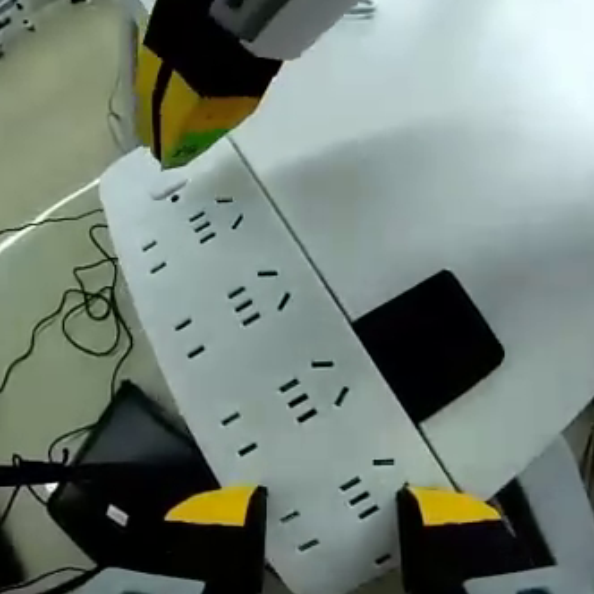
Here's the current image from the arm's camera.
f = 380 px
Width-wise, the long white power strip comes in at 7.1 cm.
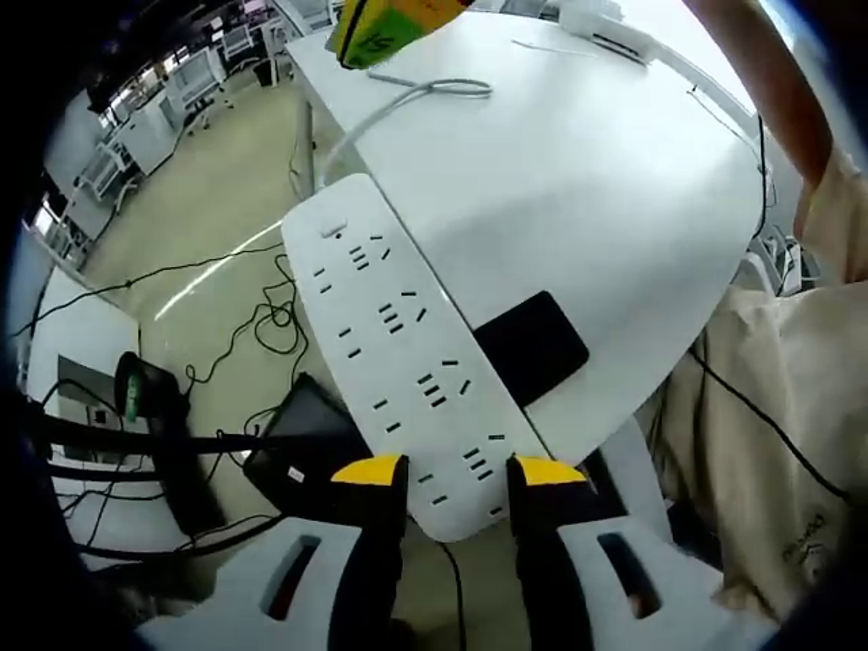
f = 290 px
Width-wise, the power strip @ (x=426, y=399) comes in at 7.1 cm.
